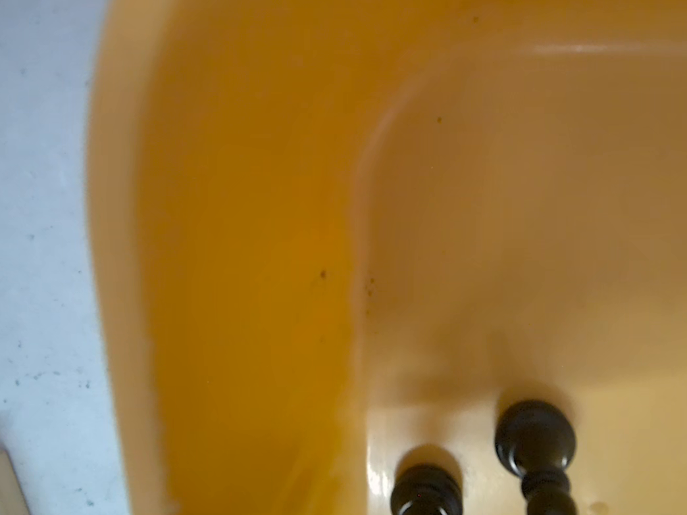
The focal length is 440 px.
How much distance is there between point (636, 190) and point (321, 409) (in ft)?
0.277

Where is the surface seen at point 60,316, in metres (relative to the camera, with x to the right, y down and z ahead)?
(-0.077, 0.016, 0.135)

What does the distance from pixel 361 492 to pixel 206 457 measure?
73 mm

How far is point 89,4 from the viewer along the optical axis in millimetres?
116

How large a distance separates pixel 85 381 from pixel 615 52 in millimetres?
156

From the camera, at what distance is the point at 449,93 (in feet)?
0.316

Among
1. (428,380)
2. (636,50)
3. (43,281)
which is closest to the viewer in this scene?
(636,50)

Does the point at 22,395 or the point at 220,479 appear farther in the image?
the point at 22,395

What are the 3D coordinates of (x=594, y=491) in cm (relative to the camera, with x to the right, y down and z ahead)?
(6.7, 5.9, 10.5)

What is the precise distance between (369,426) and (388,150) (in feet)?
0.218

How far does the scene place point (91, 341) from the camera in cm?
13.4

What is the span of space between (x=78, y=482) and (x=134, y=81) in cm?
14.3

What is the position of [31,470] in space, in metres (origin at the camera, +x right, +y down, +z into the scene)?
(-0.096, 0.063, 0.148)

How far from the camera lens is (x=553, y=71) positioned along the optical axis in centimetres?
9.1

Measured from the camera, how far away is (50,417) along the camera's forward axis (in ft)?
0.468

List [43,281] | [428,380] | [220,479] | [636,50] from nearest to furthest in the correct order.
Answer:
[220,479], [636,50], [428,380], [43,281]

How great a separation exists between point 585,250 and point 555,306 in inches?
0.56

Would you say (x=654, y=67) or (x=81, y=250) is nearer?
(x=654, y=67)

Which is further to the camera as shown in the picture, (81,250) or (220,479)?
(81,250)

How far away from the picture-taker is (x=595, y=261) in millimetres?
96

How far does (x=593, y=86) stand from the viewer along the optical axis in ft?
0.293

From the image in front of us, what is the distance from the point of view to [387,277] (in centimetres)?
10.7

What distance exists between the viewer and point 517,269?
10.0 centimetres
